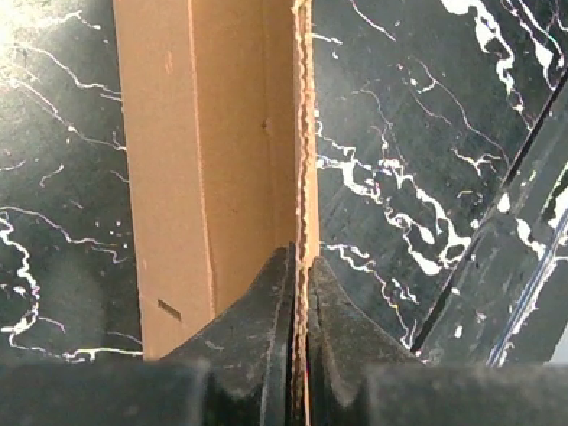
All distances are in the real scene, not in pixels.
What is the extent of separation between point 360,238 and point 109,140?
0.152 metres

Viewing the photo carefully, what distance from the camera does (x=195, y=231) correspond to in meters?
0.196

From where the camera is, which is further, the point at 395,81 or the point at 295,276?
the point at 395,81

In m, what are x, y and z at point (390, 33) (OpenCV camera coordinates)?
(0.064, -0.107, 0.332)

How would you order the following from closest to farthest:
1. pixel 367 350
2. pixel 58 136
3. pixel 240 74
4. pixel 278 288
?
pixel 367 350 < pixel 278 288 < pixel 240 74 < pixel 58 136

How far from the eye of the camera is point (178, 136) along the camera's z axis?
201mm

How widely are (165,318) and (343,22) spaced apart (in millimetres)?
189

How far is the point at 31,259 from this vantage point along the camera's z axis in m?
0.254

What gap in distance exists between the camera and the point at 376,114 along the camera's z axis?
1.091ft

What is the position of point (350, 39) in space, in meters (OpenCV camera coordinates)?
(0.038, -0.099, 0.320)

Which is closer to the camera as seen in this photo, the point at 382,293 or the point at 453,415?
the point at 453,415

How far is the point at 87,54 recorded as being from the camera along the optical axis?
0.257 meters

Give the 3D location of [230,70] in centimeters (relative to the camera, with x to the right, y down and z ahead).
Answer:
(-1.7, -4.6, 18.0)

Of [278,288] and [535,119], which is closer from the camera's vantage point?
[278,288]

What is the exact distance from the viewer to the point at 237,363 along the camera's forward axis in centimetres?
7.9

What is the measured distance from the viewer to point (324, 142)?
1.042ft

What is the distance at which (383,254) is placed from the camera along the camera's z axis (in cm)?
34.4

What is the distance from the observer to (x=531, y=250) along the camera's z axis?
40.7cm

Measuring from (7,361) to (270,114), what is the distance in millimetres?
168

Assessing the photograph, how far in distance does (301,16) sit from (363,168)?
0.220 m

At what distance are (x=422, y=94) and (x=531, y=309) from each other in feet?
0.608

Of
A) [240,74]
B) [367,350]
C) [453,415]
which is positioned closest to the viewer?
[453,415]
